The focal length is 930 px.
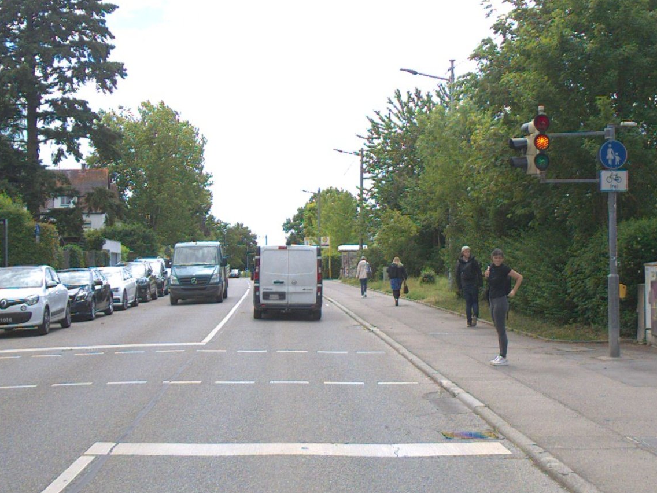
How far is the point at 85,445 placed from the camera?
782 centimetres

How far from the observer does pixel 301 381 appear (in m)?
12.1

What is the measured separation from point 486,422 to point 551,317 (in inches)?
513

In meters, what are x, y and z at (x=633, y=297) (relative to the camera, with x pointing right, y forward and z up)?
(5.65, 17.30, -0.90)

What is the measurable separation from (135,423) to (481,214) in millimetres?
19845

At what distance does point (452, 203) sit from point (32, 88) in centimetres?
2813

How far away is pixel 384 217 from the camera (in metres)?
53.6

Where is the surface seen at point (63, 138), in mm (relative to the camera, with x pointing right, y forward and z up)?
(-15324, 54065, 5956)

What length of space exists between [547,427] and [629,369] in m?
4.70

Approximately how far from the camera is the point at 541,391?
1078cm

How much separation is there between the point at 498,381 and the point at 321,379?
2289 millimetres

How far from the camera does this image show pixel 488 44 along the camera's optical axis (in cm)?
2259

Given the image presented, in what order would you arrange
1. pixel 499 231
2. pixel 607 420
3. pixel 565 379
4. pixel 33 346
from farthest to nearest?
pixel 499 231, pixel 33 346, pixel 565 379, pixel 607 420

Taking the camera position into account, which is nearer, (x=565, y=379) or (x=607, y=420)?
(x=607, y=420)

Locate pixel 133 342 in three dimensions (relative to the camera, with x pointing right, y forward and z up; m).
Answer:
(-3.83, 18.36, -1.80)

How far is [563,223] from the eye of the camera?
24104 mm

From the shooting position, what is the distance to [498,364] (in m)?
13.6

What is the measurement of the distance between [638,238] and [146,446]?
445 inches

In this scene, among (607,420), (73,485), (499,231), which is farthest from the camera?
(499,231)

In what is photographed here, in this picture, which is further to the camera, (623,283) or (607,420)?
(623,283)

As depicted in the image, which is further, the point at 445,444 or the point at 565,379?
the point at 565,379

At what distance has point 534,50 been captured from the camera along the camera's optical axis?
714 inches

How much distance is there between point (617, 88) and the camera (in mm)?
18598
